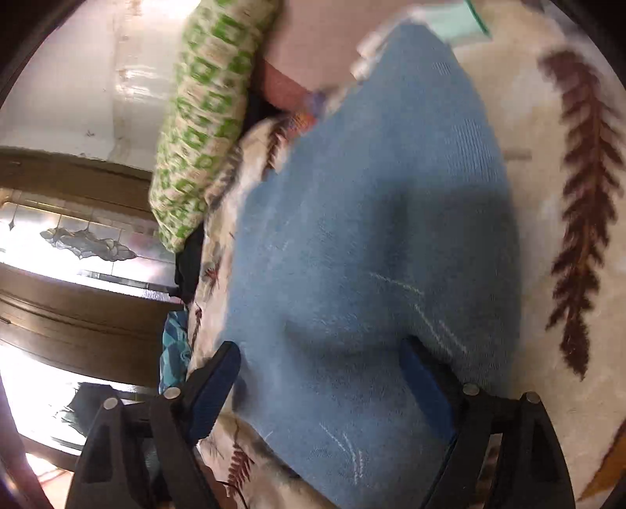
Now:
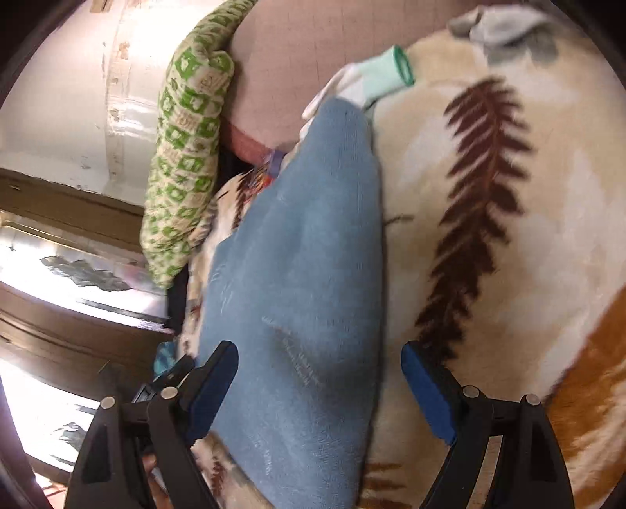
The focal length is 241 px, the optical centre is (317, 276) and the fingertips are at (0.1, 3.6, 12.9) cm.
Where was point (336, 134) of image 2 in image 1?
[424, 58]
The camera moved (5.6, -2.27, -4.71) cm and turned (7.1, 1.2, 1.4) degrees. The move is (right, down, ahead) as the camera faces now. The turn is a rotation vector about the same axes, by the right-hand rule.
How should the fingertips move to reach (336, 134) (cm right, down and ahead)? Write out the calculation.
Match in image 1: (424, 58)
Lens distortion: too large to triangulate
Estimated depth ≈ 17.1 cm
Right of the camera ≈ 1.5 cm
Down from the camera ≈ -11.6 cm
Offset = (right, down, depth) - fingertips = (1.5, -11.6, 17.1) - (0.1, 3.6, 12.9) = (1.4, -15.2, 4.2) cm
Would the fingertips close on that exact spot? no
